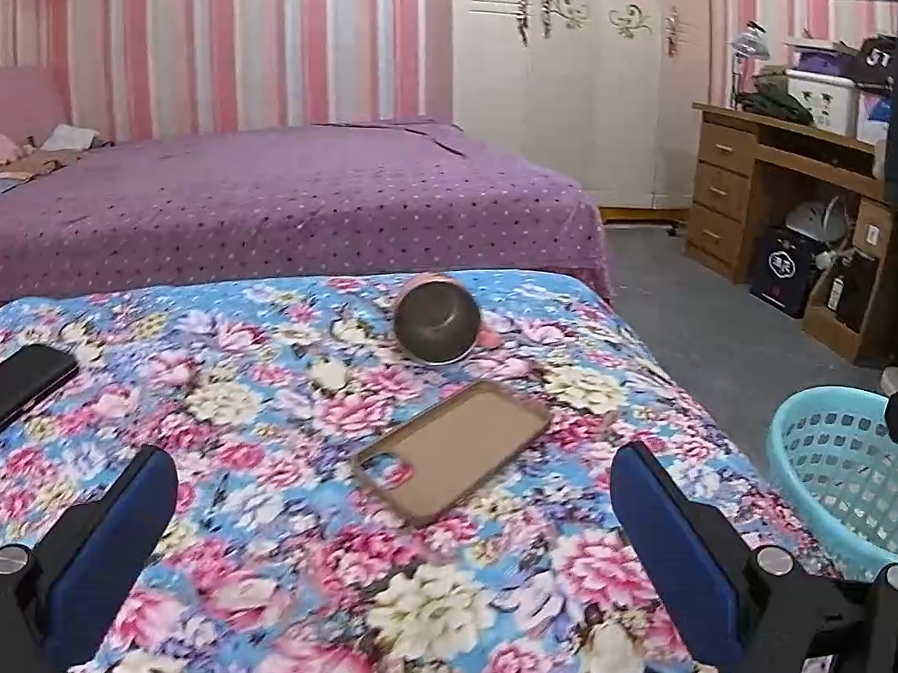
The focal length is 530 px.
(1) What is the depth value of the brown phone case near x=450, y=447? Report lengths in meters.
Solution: around 0.363 meters
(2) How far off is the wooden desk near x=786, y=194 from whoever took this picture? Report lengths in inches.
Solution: around 70.0 inches
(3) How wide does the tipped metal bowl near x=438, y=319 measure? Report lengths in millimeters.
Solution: around 84 millimeters
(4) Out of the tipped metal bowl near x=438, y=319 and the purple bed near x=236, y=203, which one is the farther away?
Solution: the purple bed
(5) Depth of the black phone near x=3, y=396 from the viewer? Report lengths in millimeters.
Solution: around 377 millimeters
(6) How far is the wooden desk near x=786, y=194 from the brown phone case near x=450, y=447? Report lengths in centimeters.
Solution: around 225.3 centimeters
